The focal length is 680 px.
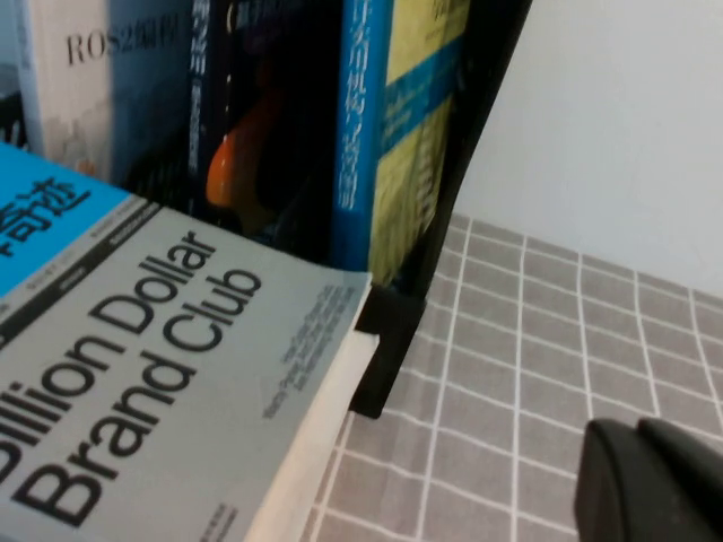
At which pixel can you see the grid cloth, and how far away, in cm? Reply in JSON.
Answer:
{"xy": [543, 339], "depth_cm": 49.7}

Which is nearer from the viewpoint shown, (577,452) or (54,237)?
(54,237)

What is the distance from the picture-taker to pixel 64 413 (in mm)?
231

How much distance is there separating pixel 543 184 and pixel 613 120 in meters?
0.074

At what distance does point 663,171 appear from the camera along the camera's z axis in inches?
21.76

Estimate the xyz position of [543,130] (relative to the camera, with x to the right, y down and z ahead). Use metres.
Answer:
(0.148, -0.126, 0.554)

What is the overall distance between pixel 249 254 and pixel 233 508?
13.5cm

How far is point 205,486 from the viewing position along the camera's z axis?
222 millimetres

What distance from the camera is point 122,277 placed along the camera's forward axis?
11.40 inches

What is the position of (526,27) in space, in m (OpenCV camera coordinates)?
(0.124, -0.192, 0.512)

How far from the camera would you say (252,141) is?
0.435 meters

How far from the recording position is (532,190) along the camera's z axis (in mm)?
586

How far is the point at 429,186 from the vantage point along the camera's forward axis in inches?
20.83

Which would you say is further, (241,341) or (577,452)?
(577,452)

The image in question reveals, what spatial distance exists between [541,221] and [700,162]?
13.0 cm

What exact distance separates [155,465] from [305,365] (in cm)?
7.2

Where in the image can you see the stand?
(456, 147)

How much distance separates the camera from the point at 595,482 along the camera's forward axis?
109mm

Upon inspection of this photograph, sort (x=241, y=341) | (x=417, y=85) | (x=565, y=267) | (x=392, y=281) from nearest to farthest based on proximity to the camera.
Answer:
(x=241, y=341), (x=417, y=85), (x=392, y=281), (x=565, y=267)
